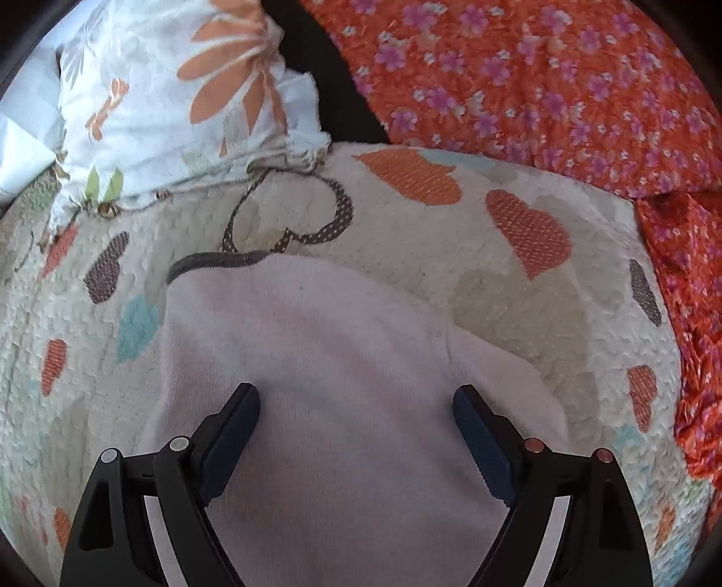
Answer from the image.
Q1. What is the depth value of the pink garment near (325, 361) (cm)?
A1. The pink garment near (325, 361) sits about 11.2 cm away.

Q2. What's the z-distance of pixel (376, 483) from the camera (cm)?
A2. It's about 9.2 cm away.

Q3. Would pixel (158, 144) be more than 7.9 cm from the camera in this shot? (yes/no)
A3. yes

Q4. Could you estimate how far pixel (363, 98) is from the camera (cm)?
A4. Estimated at 24.4 cm.

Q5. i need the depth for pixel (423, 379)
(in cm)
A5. It's about 11.3 cm away.

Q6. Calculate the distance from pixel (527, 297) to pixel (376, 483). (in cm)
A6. Roughly 15.2 cm in a straight line.

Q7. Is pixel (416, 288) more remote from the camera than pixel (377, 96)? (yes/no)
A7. no

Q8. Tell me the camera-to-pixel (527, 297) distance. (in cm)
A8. 16.4 cm.

